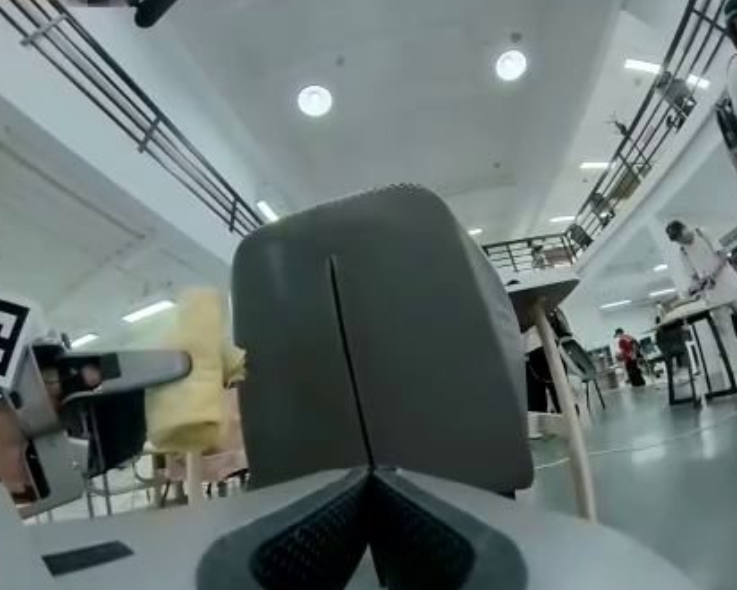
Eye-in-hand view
What's the range from the camera to the surface at x=333, y=337? [m] Number only.
0.32
Has the surface at x=580, y=303 got more than 10 m of space between it and the camera? Answer yes or no.
no
Less than 0.19 m between the lens and the surface at x=474, y=365? Answer yes or no.
no
I want to know how far the surface at x=333, y=337 is from the surface at x=539, y=136. [m] Number only.
7.95
Now find how far the surface at x=474, y=365 is from the surface at x=430, y=108. [m] Number only.
6.76
Is the separation between the surface at x=539, y=136 and the camera under 2 m? Answer yes or no.
no
How much is the distance from the surface at x=585, y=267 to the surface at x=580, y=303? [m] Number only.
1.90
ok so the surface at x=430, y=108 and the surface at x=564, y=170, which one is further away from the camera in this shot
surface at x=564, y=170
